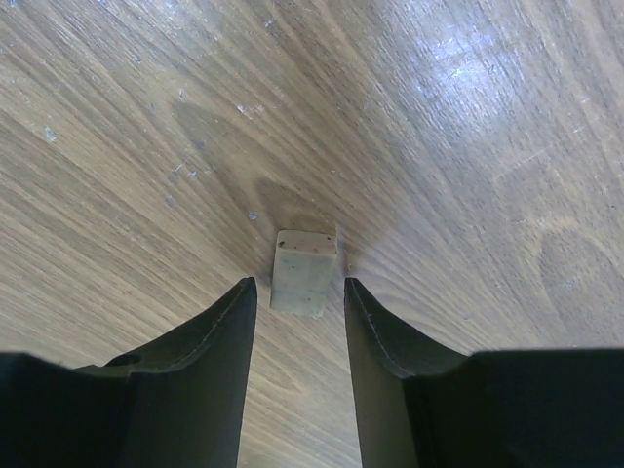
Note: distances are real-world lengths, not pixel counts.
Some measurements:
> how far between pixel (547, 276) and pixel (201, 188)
5.5 inches
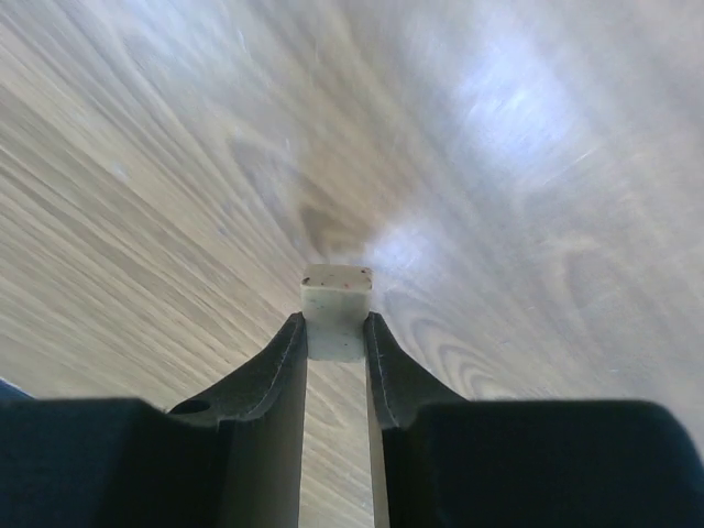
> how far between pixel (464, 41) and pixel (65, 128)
5.5 inches
